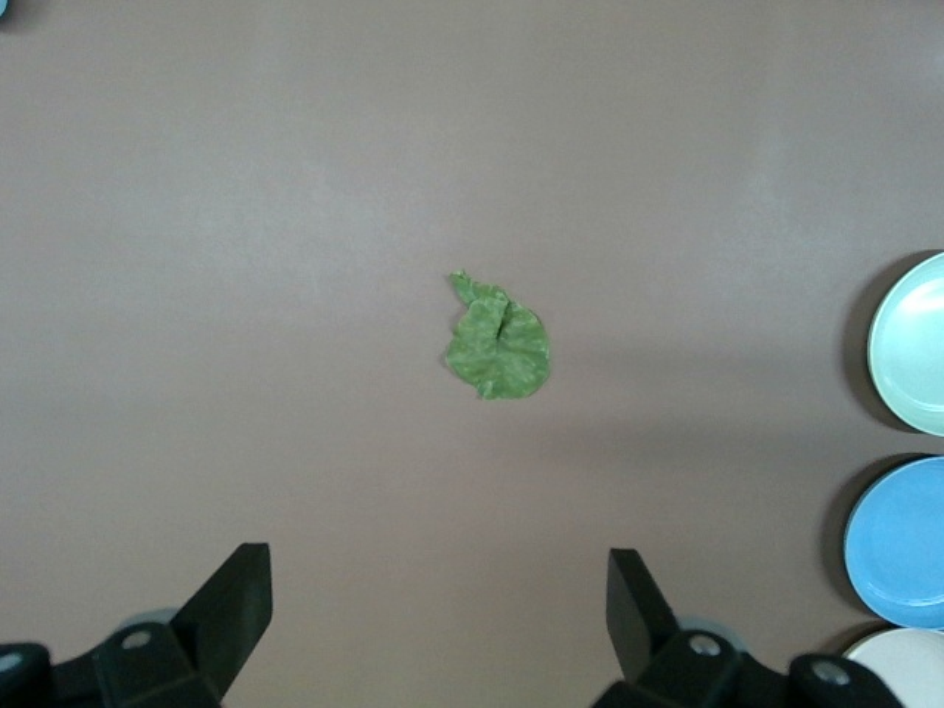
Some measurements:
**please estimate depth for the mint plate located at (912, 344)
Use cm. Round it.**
60 cm

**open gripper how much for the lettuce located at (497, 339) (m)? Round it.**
0.10 m

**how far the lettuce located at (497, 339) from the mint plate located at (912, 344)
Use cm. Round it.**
44 cm

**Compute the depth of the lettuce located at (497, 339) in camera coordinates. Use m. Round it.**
0.60 m

